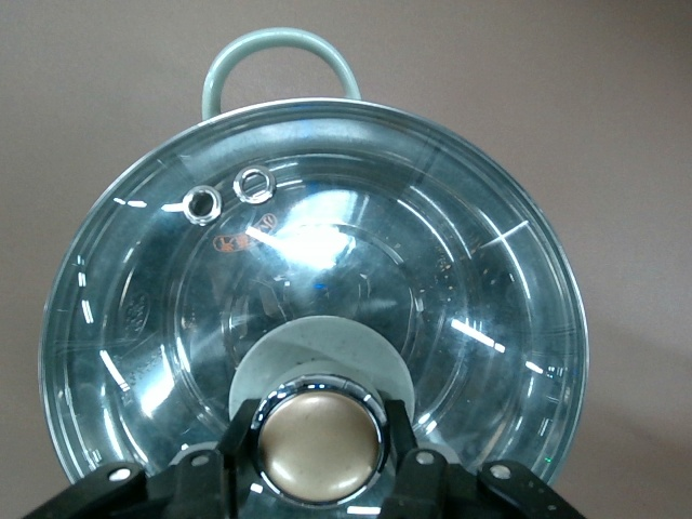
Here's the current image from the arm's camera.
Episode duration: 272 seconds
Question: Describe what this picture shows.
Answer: A robot's black gripper is at the knob of a clear glass lid on a pot with a pale green handle, set on a plain brownish surface.

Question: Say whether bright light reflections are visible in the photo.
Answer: Yes, bright light reflections are visible.

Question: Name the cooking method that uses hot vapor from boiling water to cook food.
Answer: Steaming

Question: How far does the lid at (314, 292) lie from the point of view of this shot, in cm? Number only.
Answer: 24.5

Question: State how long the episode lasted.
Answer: The episode lasted 272 seconds.

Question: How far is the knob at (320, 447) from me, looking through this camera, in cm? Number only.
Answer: 13.4

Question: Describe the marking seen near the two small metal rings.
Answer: It is a small reddish-orange marking that looks like printed characters inside rounded outlines.

